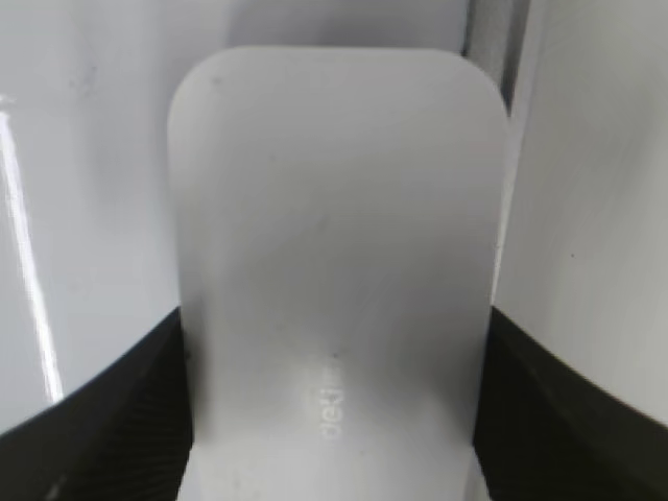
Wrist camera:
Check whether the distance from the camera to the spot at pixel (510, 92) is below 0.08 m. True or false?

false

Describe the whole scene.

A pale grey, rounded rectangular object marked "deli" fills the middle of the view, with dark gripper fingers on either side at the bottom. Behind it are plain whitish-grey surfaces, with a bright white streak on the left and a darker narrow strip near the top right. The image is somewhat blurry.

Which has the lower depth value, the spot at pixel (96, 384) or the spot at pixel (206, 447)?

the spot at pixel (96, 384)

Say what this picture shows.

A close-up of a smooth, pale grey object with rounded corners and the word "deli" on it, between the dark fingers of a gripper.

